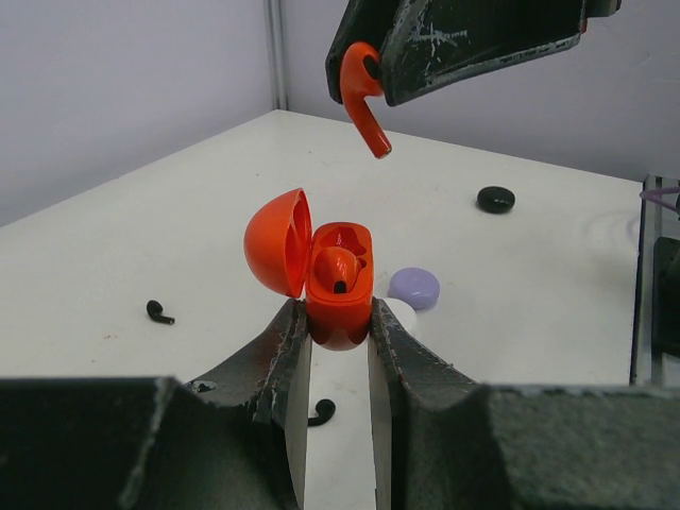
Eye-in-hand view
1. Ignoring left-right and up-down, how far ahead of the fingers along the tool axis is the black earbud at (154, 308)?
5.2 inches
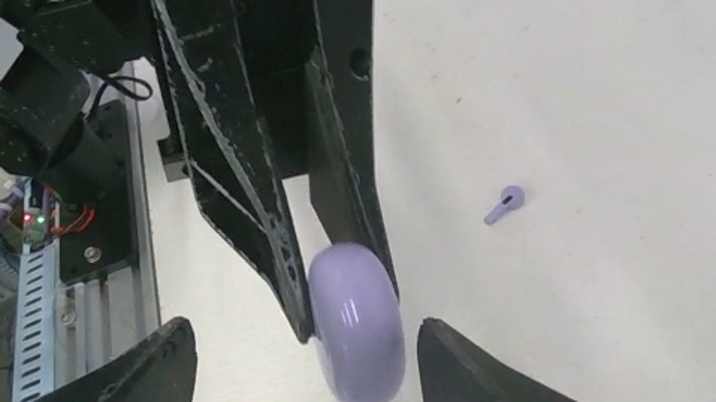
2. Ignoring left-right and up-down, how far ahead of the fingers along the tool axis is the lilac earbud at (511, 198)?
8.0 inches
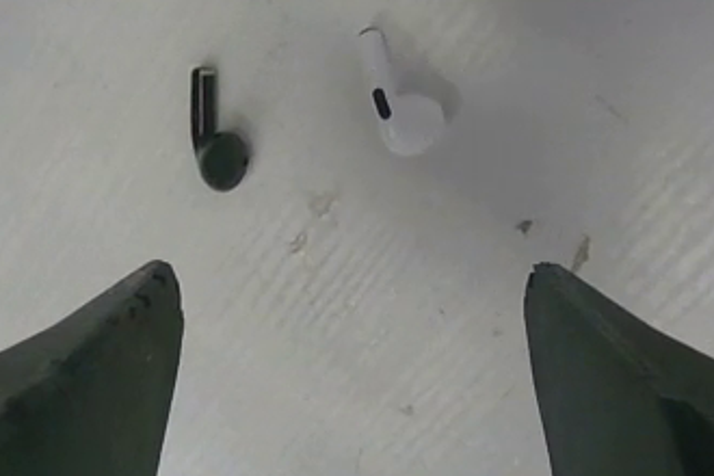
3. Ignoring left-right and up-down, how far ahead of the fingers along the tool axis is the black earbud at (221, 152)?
2.5 inches
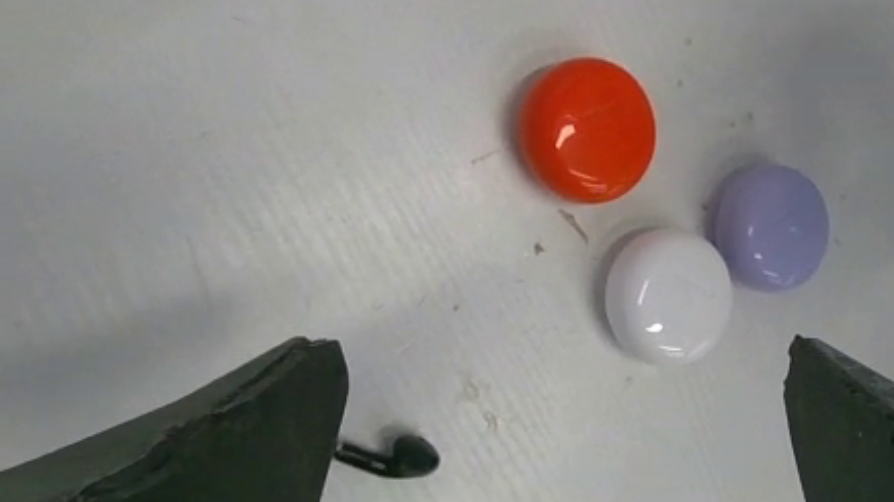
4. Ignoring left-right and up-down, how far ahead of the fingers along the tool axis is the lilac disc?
4.9 inches
